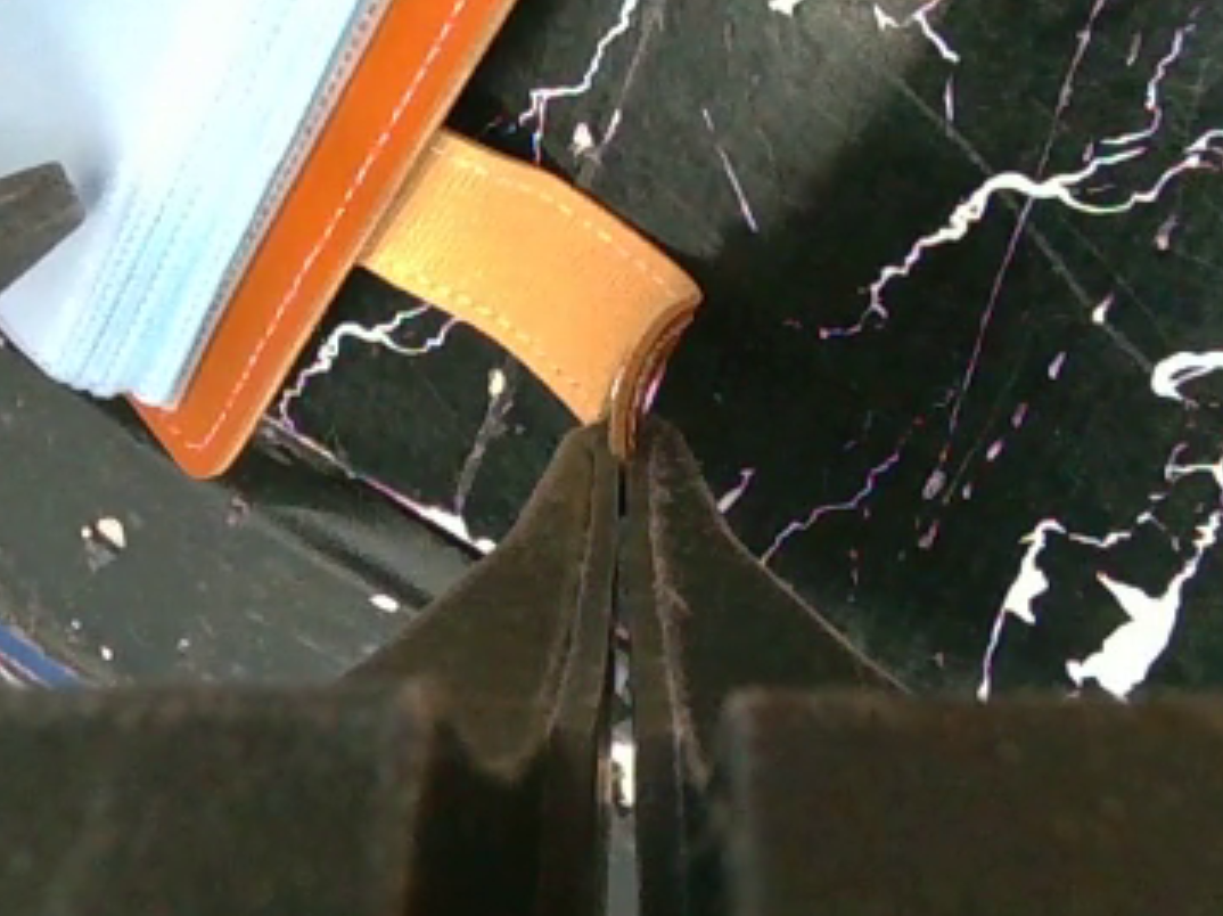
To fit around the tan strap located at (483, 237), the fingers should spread 2.0 centimetres.
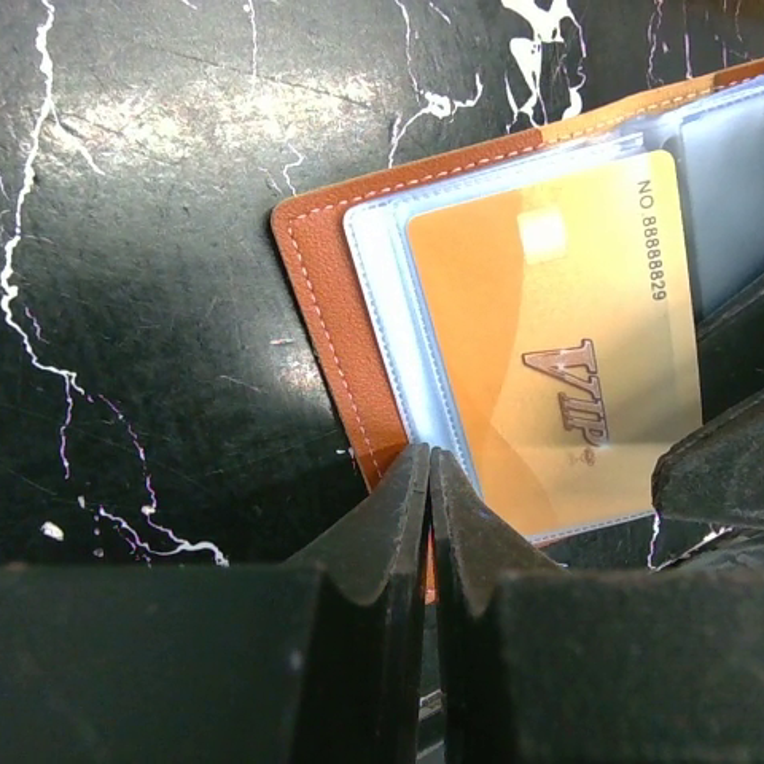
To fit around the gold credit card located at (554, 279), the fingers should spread 5.4 centimetres.
